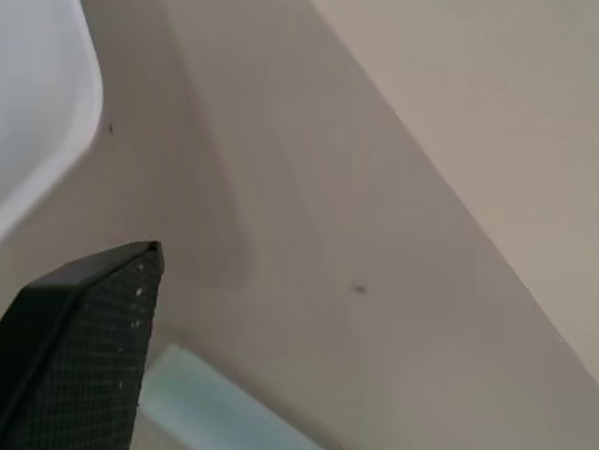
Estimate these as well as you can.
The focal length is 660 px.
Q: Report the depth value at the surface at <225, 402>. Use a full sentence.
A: Measured from the camera, the surface at <225, 402> is 22.7 cm away.
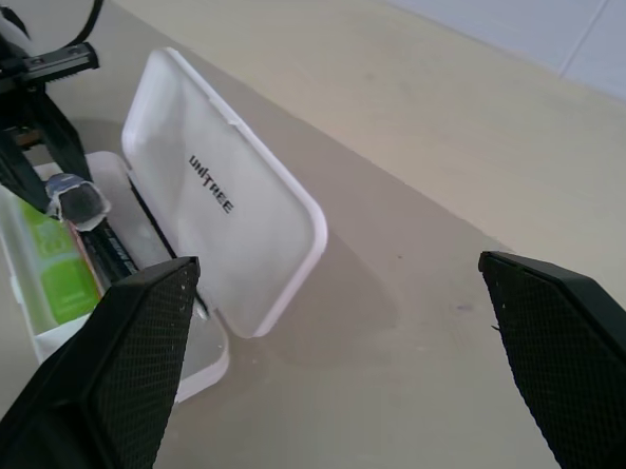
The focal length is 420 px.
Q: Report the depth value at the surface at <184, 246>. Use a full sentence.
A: Measured from the camera, the surface at <184, 246> is 26.2 cm away.
